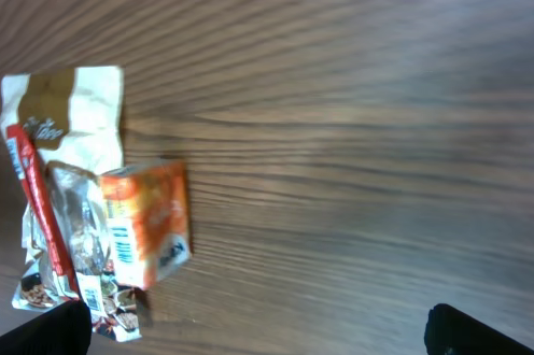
[request] Compute the lateral displacement of the orange packet @ (x=142, y=188) from the center of the fingertips.
[reply] Left by 7.0 centimetres
[request] How far must the end effector move forward until its tips are level with the orange packet @ (x=142, y=188)?
[reply] 11.4 centimetres
